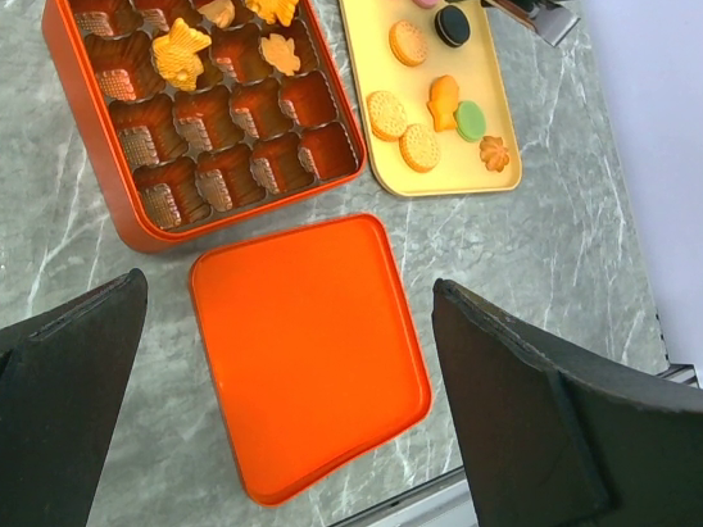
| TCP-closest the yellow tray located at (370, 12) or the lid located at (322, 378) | the lid |
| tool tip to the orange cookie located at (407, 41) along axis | 39.2 cm |
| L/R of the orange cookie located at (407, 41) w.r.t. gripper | right |
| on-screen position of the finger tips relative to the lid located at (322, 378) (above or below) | above |
